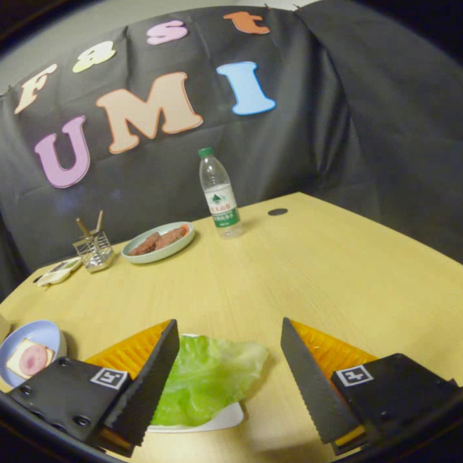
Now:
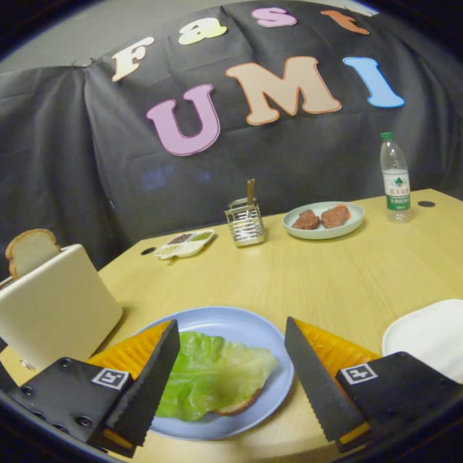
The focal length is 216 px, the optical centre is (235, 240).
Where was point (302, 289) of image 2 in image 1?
[107, 311]
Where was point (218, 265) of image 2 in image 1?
[71, 291]
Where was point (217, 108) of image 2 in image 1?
[88, 139]
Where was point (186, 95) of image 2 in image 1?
[64, 128]
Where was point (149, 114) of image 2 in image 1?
[36, 149]
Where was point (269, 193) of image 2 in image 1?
[134, 217]
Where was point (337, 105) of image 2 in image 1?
[198, 121]
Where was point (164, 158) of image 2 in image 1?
[49, 191]
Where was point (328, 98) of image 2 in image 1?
[190, 114]
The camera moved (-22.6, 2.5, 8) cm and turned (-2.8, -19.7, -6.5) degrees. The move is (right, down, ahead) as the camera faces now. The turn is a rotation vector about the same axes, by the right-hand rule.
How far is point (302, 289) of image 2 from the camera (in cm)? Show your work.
In image 1: (107, 311)
Lens distortion: too large to triangulate
Depth ≈ 31.2 cm
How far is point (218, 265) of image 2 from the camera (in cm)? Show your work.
In image 1: (71, 291)
Lens distortion: too large to triangulate
Depth ≈ 46.0 cm
